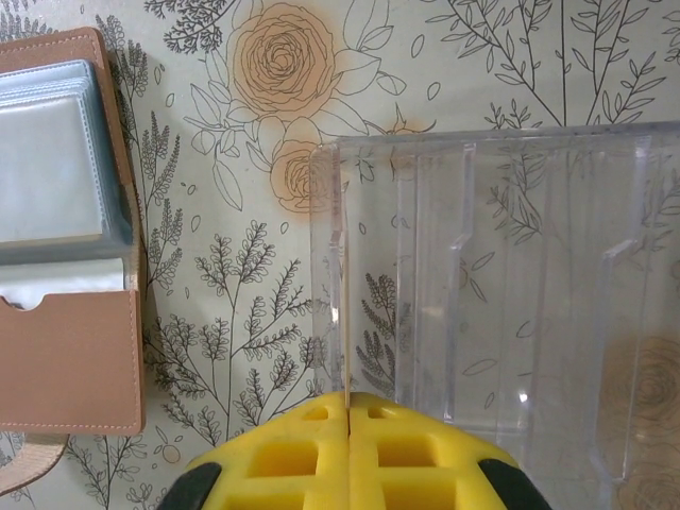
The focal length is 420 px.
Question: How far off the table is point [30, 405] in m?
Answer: 0.018 meters.

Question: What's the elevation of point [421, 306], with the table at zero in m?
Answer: 0.000 meters.

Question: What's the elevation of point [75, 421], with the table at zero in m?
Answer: 0.019 meters.

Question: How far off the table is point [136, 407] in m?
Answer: 0.018 meters.

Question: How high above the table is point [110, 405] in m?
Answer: 0.018 meters.

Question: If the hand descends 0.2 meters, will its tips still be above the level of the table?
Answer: Nope.

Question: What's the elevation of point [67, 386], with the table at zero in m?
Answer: 0.017 meters.

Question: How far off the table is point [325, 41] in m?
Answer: 0.000 meters.

